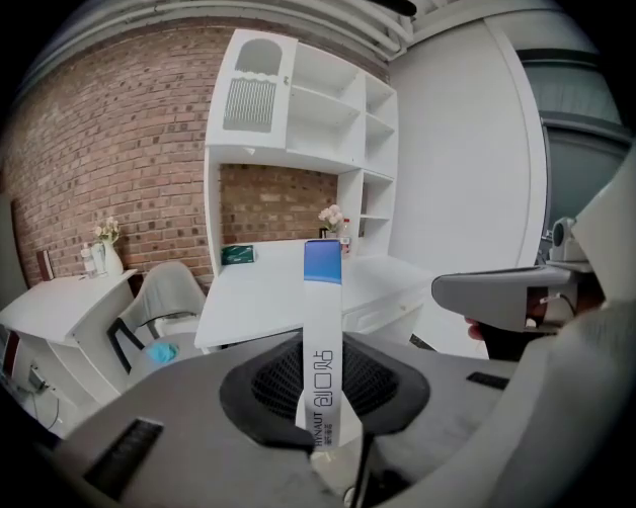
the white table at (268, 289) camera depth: 51 cm
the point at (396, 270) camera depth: 73 cm
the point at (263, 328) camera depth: 34 cm
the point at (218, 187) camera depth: 71 cm
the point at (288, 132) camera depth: 72 cm
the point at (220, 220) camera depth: 77 cm
